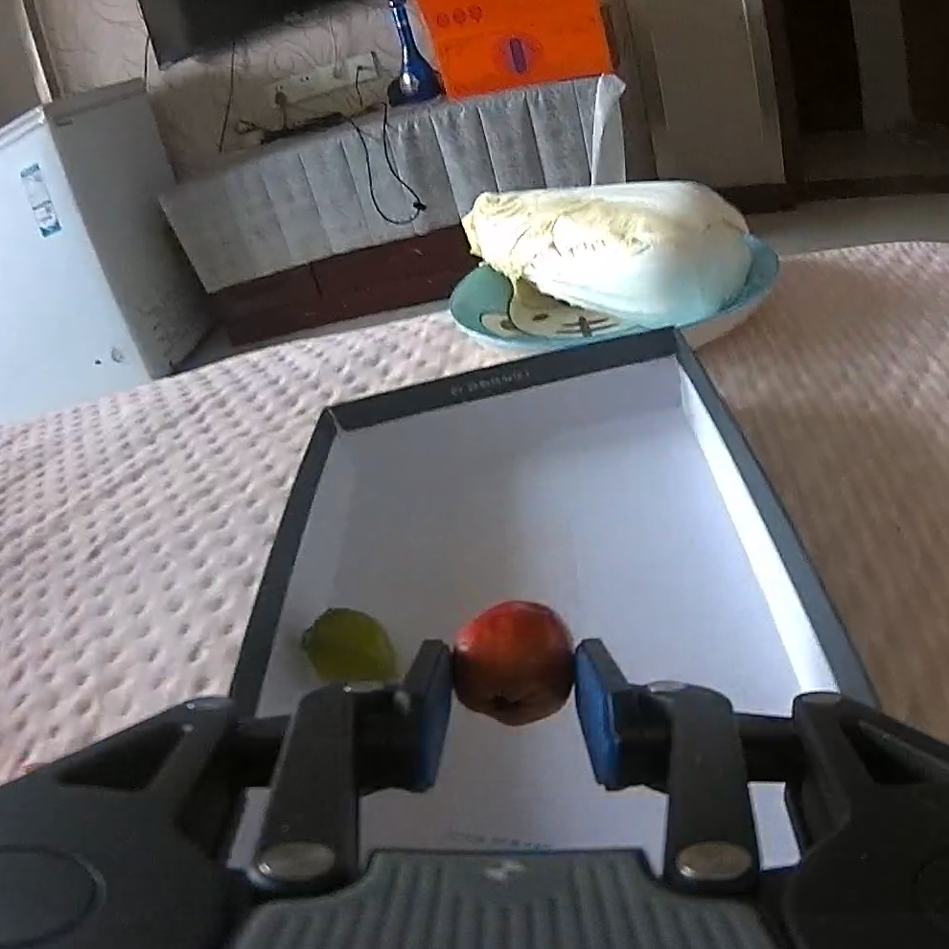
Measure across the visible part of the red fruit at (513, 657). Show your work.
Real span ≈ 2.5 cm
Edge pixels: (513, 601), (513, 725)
Span in pixels = 725 - 601 = 124 px
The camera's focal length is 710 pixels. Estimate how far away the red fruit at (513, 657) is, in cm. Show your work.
Depth = focal length × real span / span in pixels = 710 × 2.5 / 124 = 14.3 cm
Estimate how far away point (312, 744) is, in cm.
7.8
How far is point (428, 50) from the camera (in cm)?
168.4
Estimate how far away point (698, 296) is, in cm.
36.8
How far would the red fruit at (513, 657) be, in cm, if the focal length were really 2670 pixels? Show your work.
Depth = focal length × real span / span in pixels = 2670 × 2.5 / 124 = 53.8 cm
